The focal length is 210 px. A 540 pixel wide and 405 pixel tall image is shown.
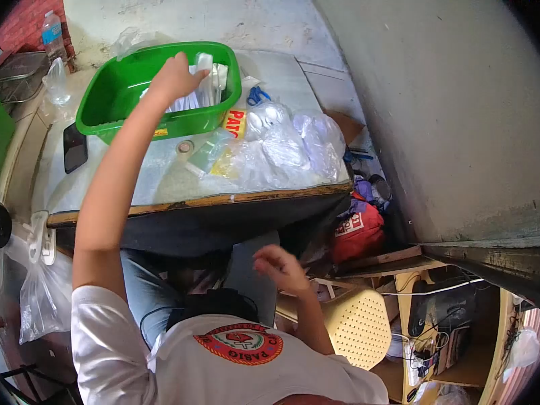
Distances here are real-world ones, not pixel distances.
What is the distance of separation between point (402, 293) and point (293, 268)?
26.18 inches

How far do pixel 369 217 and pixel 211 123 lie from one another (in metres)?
1.062

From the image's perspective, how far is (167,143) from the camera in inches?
17.54

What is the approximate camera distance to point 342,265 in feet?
4.067

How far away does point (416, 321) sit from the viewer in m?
0.623

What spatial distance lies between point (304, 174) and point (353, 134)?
2.975 feet

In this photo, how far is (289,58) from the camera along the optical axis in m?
0.663

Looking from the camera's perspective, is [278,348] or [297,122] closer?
[278,348]

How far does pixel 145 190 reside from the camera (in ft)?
1.270

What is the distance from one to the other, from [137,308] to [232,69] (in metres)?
0.698

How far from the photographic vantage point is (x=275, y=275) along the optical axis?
378mm

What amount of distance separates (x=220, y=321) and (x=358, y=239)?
0.941 metres

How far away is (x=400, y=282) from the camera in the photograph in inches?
27.90

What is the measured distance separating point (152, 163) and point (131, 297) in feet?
1.362

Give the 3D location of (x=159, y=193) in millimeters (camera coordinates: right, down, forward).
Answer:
(-234, -21, 397)

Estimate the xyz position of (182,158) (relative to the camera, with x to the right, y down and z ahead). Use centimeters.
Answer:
(-19.7, -9.9, 42.9)

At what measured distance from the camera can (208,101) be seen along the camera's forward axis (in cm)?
40.9

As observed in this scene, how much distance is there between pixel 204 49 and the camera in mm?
430

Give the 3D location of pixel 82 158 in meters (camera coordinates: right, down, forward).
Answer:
(-0.466, -0.115, 0.350)
